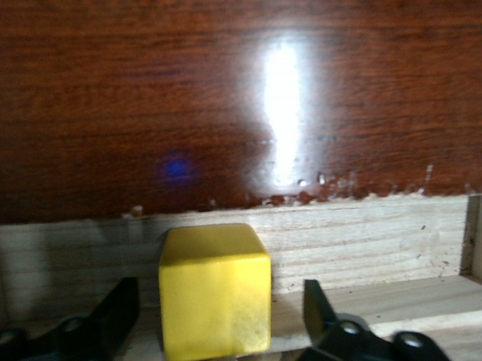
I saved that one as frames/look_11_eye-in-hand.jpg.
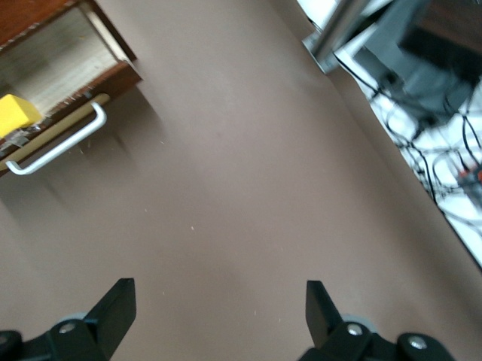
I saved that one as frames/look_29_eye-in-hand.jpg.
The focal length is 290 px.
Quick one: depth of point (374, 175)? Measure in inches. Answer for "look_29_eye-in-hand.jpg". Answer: About 24.3 in.
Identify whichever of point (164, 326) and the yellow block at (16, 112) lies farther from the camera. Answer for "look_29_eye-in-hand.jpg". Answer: It would be point (164, 326).
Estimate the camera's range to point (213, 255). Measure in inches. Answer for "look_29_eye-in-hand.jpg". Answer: Maybe 23.8 in.
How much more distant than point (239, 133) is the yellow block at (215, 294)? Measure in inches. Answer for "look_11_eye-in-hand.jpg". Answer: Something like 1.5 in.
